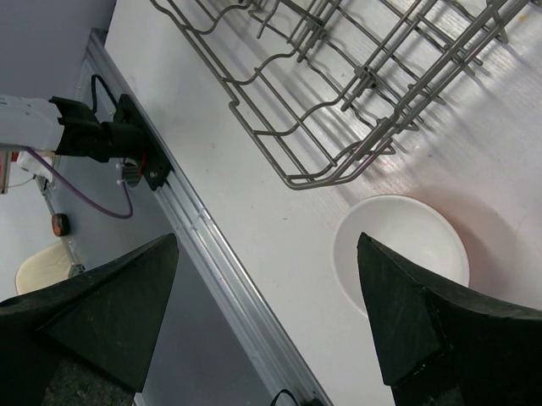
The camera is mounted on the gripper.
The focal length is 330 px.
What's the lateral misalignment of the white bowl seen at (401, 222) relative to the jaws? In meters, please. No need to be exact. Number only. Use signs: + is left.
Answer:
-0.12
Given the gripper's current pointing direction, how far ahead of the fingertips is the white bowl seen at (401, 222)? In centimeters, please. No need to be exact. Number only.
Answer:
11
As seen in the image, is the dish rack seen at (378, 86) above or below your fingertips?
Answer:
above
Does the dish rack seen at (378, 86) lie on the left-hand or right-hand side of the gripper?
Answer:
right
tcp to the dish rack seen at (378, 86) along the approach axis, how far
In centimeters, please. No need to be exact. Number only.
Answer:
21
